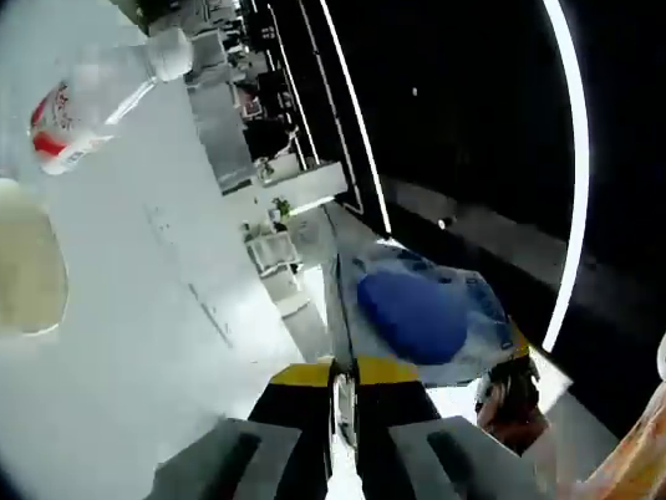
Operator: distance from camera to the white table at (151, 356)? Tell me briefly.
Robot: The white table at (151, 356) has a depth from the camera of 0.7 feet.
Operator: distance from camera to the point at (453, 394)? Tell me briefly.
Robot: The point at (453, 394) has a depth from the camera of 6.7 feet.
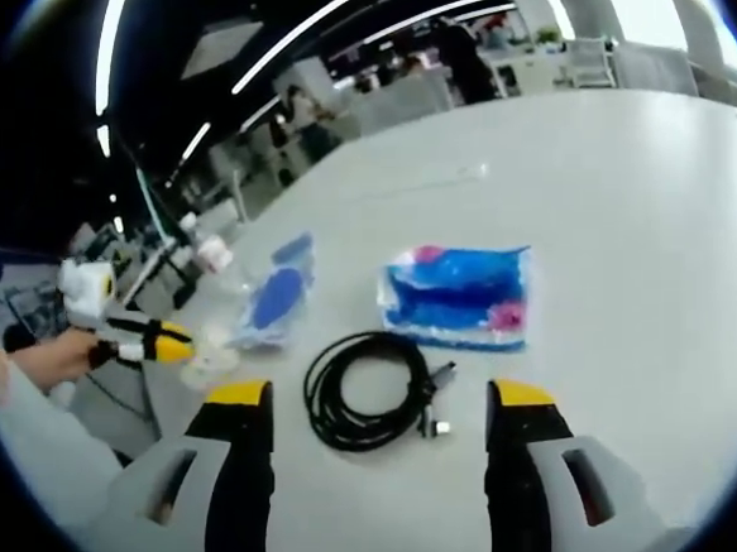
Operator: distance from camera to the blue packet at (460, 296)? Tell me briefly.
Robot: The blue packet at (460, 296) has a depth from the camera of 0.7 feet.
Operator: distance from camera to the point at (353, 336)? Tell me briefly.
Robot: The point at (353, 336) has a depth from the camera of 0.8 feet.
